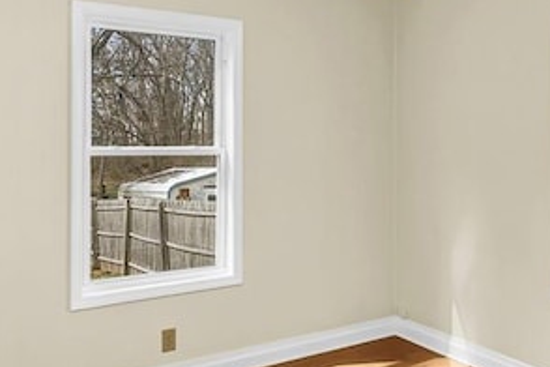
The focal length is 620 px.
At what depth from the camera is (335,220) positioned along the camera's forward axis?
418 cm

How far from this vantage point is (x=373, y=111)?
429 centimetres

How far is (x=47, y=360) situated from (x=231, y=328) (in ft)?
3.44

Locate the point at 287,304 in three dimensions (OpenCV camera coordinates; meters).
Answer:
(0.08, 0.76, 4.01)

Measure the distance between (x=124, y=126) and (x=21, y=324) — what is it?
114 cm

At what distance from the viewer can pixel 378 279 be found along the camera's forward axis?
14.4ft

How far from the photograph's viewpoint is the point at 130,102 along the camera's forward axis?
11.5 feet

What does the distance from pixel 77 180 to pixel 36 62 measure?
2.05 feet

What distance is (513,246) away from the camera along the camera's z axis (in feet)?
11.7

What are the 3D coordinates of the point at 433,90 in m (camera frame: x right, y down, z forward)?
(1.04, -0.61, 4.04)

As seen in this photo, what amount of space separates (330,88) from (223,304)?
1.53 metres

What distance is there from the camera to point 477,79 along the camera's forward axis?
3.72 meters

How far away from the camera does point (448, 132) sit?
3.95m

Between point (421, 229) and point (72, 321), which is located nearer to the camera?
point (72, 321)

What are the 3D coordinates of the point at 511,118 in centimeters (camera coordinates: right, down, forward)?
(136, -37, 353)

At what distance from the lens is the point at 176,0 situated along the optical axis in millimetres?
3491

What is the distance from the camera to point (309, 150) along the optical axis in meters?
4.04

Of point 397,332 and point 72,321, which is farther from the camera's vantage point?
point 397,332

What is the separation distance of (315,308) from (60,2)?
2.40 m

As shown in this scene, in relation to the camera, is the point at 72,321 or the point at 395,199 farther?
the point at 395,199

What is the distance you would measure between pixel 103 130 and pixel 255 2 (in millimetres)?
1197
